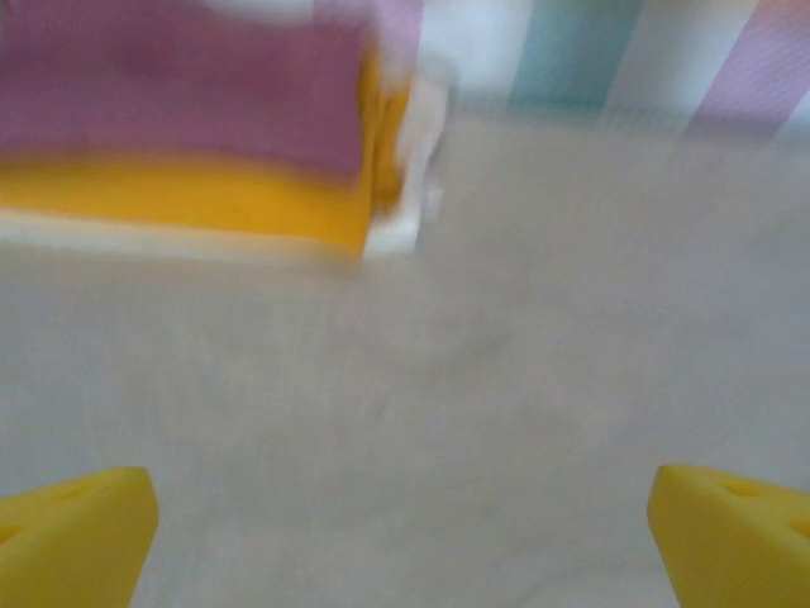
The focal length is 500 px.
Sideways, where's the dusty mauve shirt at column 176, row 101 compared to the fingertips? Reply in plain English.
=> It's 13.1 cm left.
In this picture, the white shirt at column 418, row 152 is left of the gripper or right? Reply in plain English.
=> Looks like right.
left/right distance from the fingertips to the mustard yellow shirt at column 190, row 203
Reply in plain English.
=> Something like 11.5 cm left.
How far to go forward till I'm level with the white shirt at column 418, row 152? Reply in plain English.
=> Around 28.9 cm forward.
